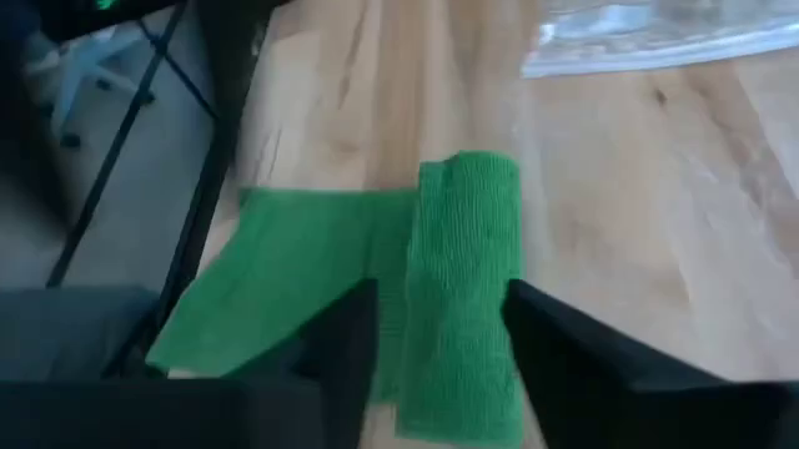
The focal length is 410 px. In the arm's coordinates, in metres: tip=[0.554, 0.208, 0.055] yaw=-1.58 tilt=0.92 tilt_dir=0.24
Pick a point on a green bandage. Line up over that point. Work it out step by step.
Green bandage: pixel (456, 287)
Where the gripper would land: (477, 340)
Offset right in the image ≈ -0.006 m
Offset up in the image ≈ 0.022 m
Image right, in the arm's axes = (cos(yaw), sin(yaw)) = (cos(-1.58), sin(-1.58)) = (-0.009, -1.000)
Image up, in the arm's axes = (-sin(yaw), cos(yaw)) = (1.000, -0.009)
Move = offset right × image right + offset up × image up = -0.006 × (-0.009, -1.000) + 0.022 × (1.000, -0.009) = (0.022, 0.006) m
Target = tip + move = (0.554, 0.208) + (0.022, 0.006) = (0.576, 0.214) m
Length of the move = √(0.022² + 0.006²) = 0.023 m
Lined up before moving (within 0.02 m)? 0.023 ≥ 0.02, so no
